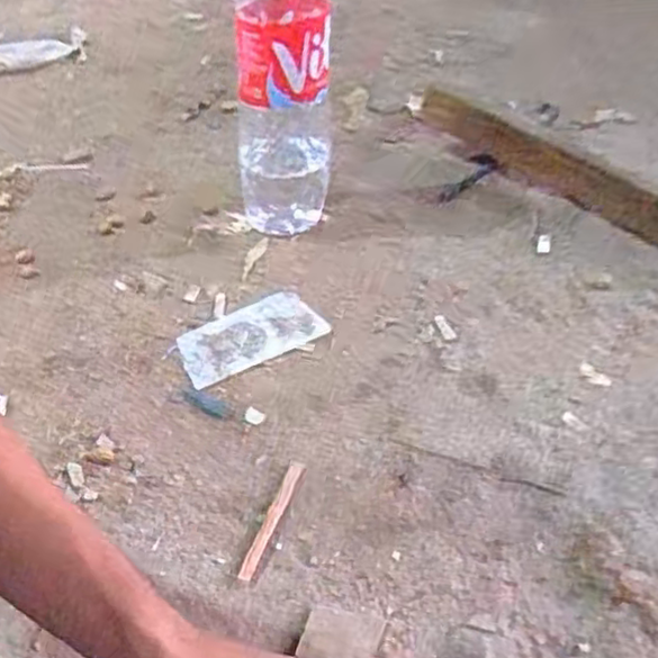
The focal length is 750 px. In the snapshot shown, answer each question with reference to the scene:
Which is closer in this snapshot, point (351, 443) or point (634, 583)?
point (634, 583)

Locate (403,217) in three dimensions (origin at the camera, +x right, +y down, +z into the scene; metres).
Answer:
(0.071, -0.111, 0.864)

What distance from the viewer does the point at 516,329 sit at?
71.9 centimetres

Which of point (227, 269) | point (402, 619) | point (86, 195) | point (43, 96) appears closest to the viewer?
point (402, 619)

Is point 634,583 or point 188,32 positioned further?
point 188,32

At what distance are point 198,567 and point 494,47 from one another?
1.136 metres

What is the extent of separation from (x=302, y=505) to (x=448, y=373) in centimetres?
18.9

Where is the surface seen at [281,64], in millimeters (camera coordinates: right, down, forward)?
(-48, -223, 709)

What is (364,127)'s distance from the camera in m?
1.004

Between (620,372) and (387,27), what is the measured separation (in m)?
0.749

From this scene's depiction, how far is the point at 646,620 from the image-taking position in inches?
19.54

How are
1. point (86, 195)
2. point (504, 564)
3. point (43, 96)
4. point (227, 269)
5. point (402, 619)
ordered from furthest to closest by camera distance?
point (43, 96)
point (86, 195)
point (227, 269)
point (504, 564)
point (402, 619)

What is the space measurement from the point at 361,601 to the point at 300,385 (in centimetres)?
20.5

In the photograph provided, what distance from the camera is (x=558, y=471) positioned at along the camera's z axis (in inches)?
23.31

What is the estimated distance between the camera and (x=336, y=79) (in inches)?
45.77

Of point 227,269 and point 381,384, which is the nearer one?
point 381,384

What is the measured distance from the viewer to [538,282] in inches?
30.63

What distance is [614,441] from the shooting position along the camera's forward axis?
0.623 meters

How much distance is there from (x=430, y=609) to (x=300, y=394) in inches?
8.24

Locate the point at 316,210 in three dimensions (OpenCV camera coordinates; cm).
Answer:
(-1.9, -11.8, 83.7)

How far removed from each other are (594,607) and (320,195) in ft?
1.614

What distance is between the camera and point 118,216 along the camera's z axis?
2.743 ft

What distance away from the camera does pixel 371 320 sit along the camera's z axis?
704mm
